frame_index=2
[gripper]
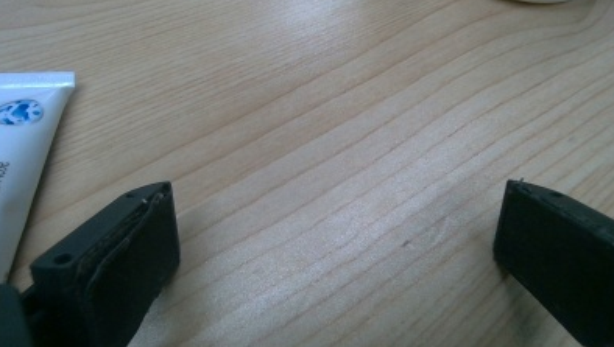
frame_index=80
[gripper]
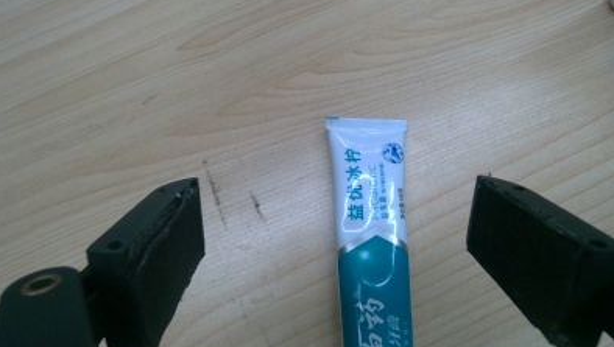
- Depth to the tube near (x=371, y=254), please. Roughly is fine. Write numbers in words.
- Sixteen centimetres
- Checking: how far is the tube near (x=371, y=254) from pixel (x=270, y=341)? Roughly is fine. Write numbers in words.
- Seven centimetres
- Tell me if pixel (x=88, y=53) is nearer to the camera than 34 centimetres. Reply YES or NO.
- YES
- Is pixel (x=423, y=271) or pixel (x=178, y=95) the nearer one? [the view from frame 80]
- Pixel (x=423, y=271)
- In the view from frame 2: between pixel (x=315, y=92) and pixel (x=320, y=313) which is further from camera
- Pixel (x=315, y=92)
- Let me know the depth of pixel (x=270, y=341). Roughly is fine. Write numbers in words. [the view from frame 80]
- Eighteen centimetres
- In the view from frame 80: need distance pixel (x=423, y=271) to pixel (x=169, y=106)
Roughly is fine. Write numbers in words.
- Eighteen centimetres
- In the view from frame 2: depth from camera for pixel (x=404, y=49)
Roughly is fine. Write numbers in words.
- Thirteen centimetres
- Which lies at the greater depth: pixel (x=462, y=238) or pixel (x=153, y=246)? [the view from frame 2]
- Pixel (x=462, y=238)
